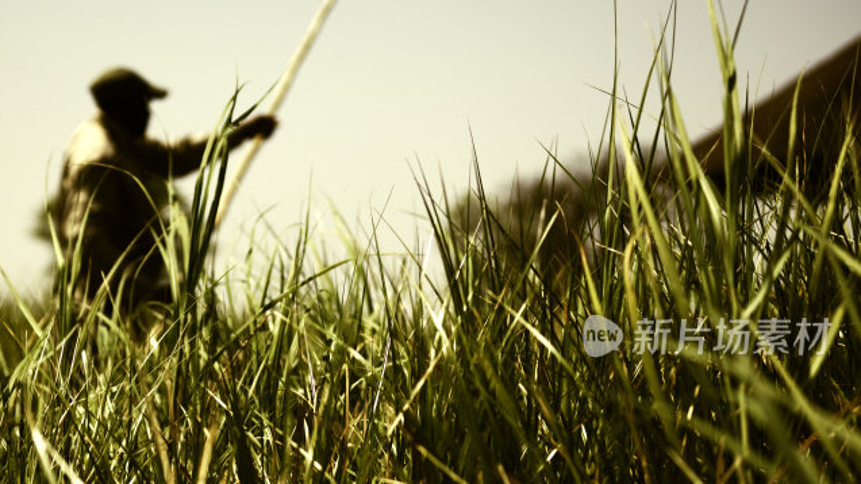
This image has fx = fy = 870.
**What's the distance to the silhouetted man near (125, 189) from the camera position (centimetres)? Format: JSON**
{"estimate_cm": 313}

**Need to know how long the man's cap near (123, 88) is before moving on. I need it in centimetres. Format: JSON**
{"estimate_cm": 28}

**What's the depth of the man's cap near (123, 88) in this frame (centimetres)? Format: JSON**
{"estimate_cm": 312}

